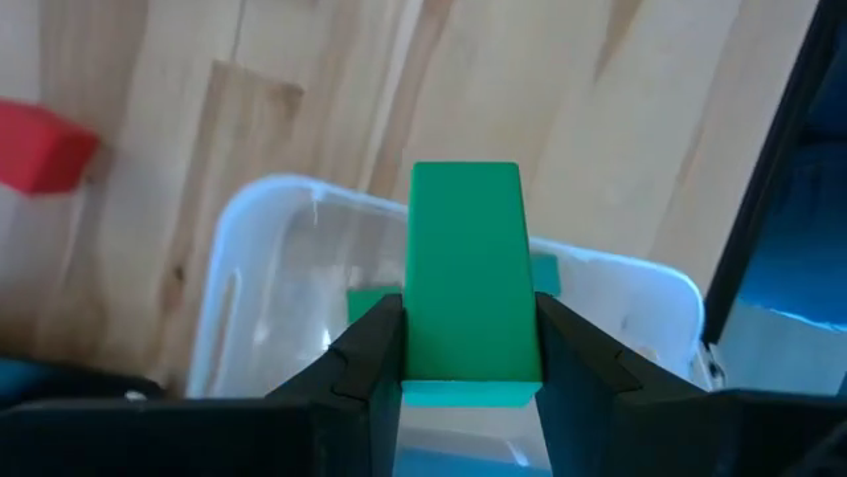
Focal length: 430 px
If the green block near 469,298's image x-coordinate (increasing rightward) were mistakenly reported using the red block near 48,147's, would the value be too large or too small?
too small

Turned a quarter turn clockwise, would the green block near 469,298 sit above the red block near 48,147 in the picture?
no

